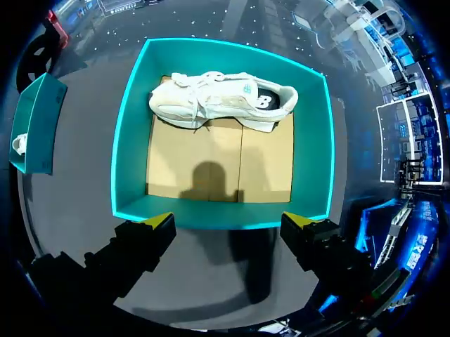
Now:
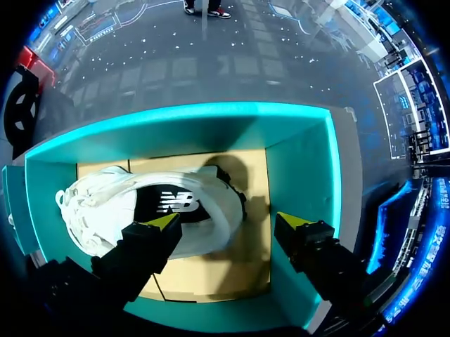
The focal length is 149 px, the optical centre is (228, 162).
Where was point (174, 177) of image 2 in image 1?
[269, 82]
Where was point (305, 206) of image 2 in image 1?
[316, 113]
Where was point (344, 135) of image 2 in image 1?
[335, 112]
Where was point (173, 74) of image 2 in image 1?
hidden
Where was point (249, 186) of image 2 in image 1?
hidden
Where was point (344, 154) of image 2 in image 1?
[335, 122]
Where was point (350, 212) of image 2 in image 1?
[339, 162]
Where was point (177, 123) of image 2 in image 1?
[282, 62]
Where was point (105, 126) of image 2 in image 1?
[260, 51]
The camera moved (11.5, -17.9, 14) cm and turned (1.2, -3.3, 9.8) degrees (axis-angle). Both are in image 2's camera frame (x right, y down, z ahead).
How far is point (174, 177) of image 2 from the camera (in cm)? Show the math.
In image 1: (269, 82)
Lens distortion: too large to triangulate
Estimated depth ≈ 11.9 cm
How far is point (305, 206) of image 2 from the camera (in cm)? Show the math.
In image 1: (316, 113)
Lens distortion: too large to triangulate
Estimated depth ≈ 12.7 cm
